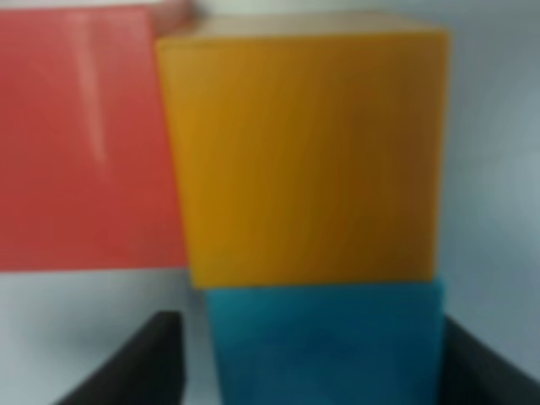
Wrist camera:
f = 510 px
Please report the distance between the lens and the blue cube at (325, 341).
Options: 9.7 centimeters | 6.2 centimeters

9.7 centimeters

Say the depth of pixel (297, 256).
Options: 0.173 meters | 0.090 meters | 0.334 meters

0.090 meters

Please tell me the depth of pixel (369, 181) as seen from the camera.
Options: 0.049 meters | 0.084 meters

0.084 meters

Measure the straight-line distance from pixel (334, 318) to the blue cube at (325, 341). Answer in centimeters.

0.5 centimeters

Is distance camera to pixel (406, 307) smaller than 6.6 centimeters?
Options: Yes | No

No

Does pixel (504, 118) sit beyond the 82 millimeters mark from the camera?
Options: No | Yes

Yes

